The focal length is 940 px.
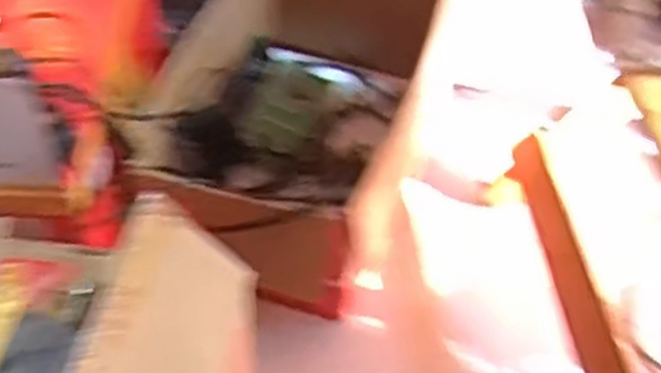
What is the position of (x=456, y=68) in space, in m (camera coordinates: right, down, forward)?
(0.154, -0.144, 1.151)

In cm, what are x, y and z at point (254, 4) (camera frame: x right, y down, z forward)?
(-9.1, -21.7, 111.8)

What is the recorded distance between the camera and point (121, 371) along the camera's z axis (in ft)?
2.056

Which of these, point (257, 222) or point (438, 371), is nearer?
point (257, 222)

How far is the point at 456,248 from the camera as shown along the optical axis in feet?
3.776

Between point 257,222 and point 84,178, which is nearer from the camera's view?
point 84,178

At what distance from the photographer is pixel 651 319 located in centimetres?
103.3

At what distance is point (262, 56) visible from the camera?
117.7 cm

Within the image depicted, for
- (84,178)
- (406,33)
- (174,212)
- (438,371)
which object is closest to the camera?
(174,212)

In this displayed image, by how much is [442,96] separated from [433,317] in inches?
10.77

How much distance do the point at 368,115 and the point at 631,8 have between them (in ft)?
2.217

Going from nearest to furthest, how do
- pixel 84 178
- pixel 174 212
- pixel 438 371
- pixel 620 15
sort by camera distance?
pixel 620 15 < pixel 174 212 < pixel 84 178 < pixel 438 371

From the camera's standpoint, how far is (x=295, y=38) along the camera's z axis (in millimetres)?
1266

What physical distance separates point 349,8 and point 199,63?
0.909 ft

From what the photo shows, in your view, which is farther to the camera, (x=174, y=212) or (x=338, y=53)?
(x=338, y=53)

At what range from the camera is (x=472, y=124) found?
113.7 cm

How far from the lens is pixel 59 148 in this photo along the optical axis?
782 millimetres

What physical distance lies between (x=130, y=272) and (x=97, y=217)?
0.256 metres

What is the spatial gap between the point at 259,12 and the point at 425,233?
34.0 cm

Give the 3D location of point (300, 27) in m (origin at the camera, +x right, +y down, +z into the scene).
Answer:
(-0.040, -0.213, 1.257)

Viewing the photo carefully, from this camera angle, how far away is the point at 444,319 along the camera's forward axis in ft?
3.480

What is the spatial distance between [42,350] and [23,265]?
0.477ft

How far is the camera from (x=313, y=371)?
1040 mm
